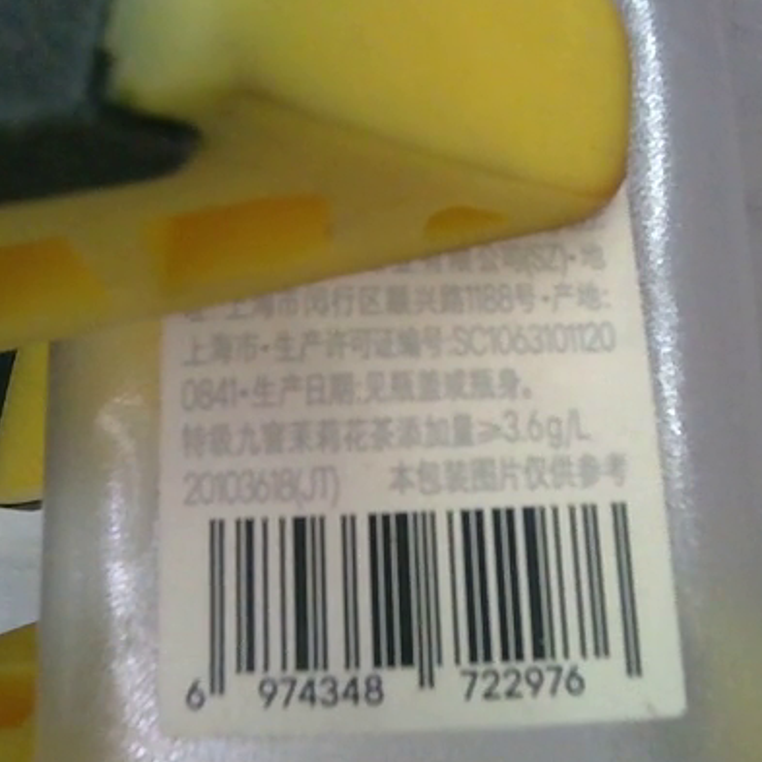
Could you tell me the width of the white barcode label at (417, 536) (cm)? Number only. 3.7
Give the depth of the white barcode label at (417, 536) relative to the camera. I need it in cm. Number only. 5.6
